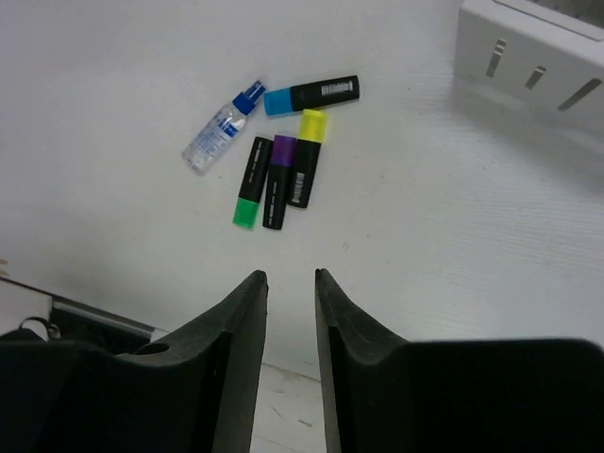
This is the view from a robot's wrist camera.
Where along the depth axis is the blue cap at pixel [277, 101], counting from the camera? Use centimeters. The camera is 40.3 cm from the blue cap at pixel [277, 101].
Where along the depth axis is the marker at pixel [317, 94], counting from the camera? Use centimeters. The camera is 38.7 cm from the marker at pixel [317, 94].
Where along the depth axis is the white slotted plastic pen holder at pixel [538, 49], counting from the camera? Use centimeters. The camera is 22.4 cm from the white slotted plastic pen holder at pixel [538, 49].
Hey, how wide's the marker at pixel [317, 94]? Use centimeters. About 2.6 cm, judging by the image.
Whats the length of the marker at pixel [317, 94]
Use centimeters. It comes to about 10.5 cm.
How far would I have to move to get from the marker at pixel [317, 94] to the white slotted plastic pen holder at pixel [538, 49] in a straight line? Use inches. Around 8.3 in, point to point.
